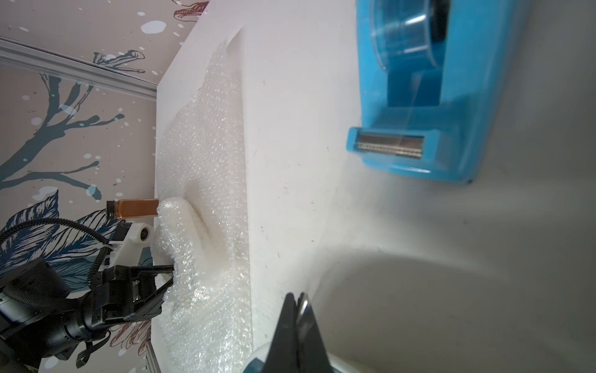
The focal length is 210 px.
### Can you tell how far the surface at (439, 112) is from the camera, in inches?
Maybe 3.3in.

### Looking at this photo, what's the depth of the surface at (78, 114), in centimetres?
56.4cm from the camera.

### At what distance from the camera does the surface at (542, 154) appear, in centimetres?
The depth is 7.8cm.

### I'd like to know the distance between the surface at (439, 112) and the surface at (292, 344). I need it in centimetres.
Just about 9.5cm.

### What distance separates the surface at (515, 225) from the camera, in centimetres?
It's roughly 8.3cm from the lens.

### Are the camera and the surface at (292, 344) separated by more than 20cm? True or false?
False

